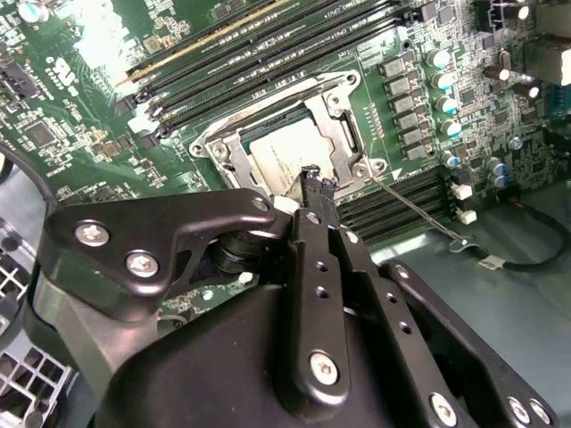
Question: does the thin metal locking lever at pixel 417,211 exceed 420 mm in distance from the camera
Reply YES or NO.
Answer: NO

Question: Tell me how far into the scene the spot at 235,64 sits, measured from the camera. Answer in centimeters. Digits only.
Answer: 17.9

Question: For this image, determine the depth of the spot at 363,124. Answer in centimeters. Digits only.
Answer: 20.2

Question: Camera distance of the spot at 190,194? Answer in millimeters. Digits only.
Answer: 100

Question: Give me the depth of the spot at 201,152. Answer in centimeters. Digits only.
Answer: 20.5

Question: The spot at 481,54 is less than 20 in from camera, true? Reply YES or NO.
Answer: YES

